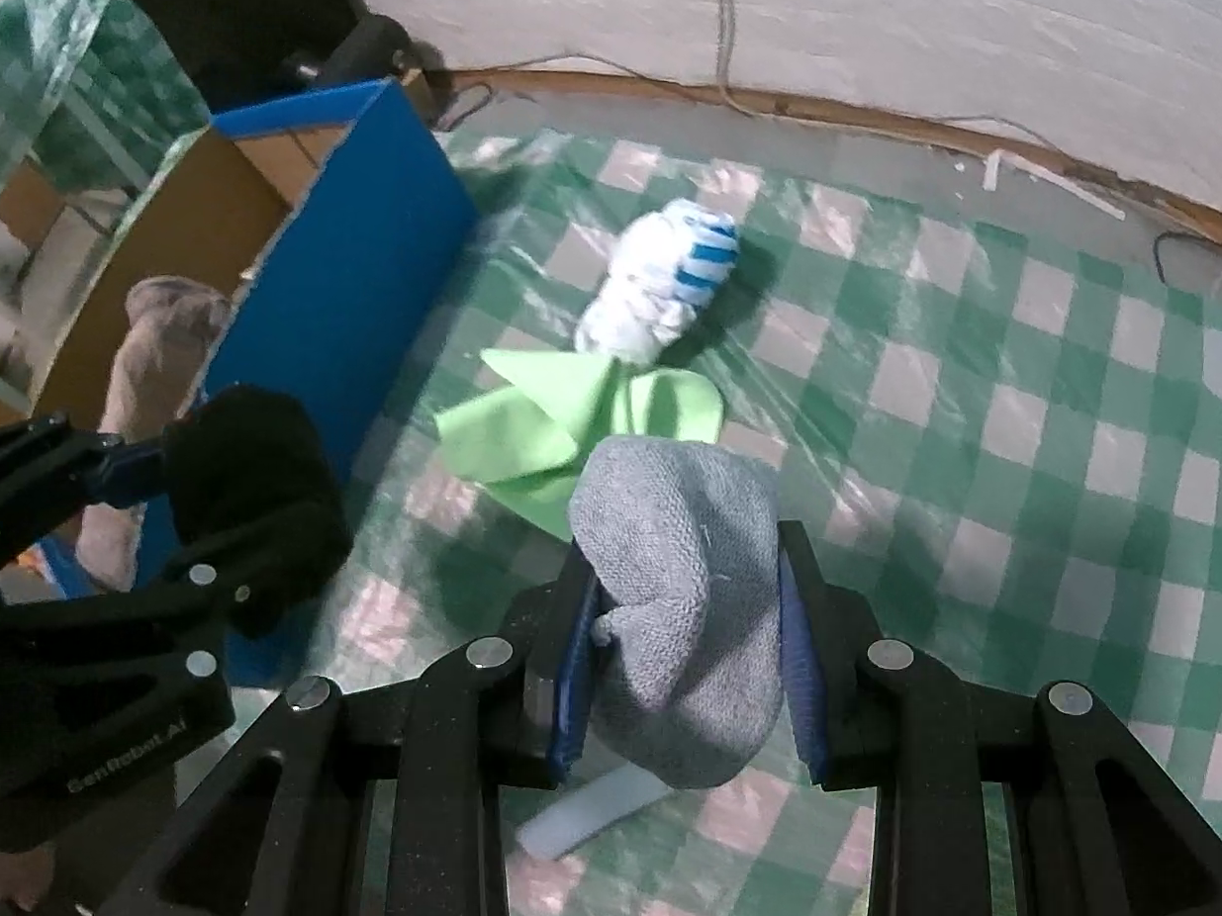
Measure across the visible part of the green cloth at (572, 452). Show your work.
Real size: about 8.2 cm
Endpoints: (556, 536), (591, 354)
Size in the image = sqrt((591 - 556)^2 + (536 - 354)^2) = 185 px
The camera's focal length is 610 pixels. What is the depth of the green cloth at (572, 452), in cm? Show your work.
Depth = focal length * real size / size in the image = 610 * 8.2 / 185 = 27.0 cm
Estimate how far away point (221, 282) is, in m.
0.364
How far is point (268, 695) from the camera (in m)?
0.228
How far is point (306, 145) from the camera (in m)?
0.323
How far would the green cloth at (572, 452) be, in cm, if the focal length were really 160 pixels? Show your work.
Depth = focal length * real size / size in the image = 160 * 8.2 / 185 = 7.1 cm
